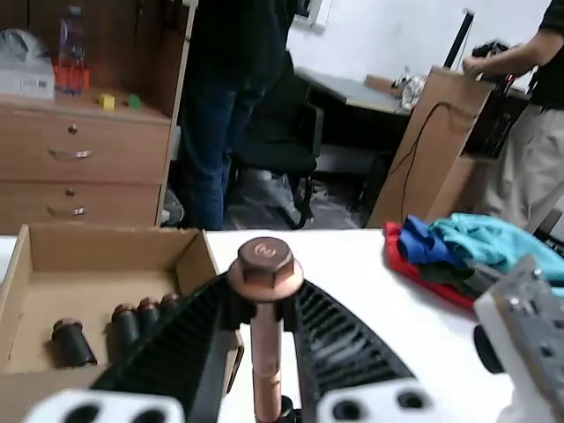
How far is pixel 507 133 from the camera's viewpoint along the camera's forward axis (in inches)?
72.91

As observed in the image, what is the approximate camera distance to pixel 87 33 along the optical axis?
1.301 meters

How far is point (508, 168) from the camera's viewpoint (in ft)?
5.584

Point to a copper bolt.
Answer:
(263, 353)

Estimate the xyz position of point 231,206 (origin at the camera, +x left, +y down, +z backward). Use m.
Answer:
(0.267, -0.024, -2.122)

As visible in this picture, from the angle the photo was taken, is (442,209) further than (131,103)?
Yes

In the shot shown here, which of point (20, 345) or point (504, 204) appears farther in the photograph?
point (504, 204)

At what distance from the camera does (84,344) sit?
0.304 m

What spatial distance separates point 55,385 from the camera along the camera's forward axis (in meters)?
0.238

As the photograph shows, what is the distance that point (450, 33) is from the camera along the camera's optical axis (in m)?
2.649

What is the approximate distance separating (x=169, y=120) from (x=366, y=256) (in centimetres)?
98.3

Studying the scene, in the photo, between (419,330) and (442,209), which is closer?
(419,330)

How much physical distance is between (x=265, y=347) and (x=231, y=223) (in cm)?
185.1

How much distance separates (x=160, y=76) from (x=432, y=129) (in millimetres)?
1222

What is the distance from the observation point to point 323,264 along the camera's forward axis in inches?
19.43

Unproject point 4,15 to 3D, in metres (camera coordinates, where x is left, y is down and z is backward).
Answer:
(0.832, -0.589, -1.185)

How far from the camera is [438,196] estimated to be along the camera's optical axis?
184.3 centimetres

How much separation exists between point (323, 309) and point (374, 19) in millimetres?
2671
